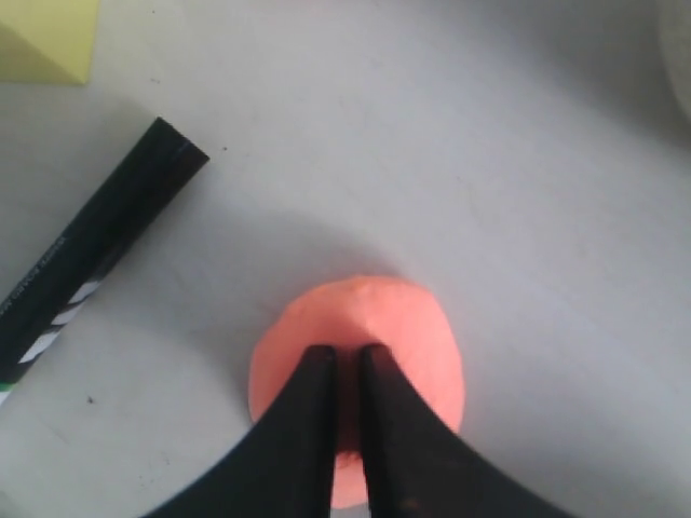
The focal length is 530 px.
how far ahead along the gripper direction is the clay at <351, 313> 0.3 inches
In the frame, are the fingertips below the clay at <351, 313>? yes
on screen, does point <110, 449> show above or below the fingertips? below
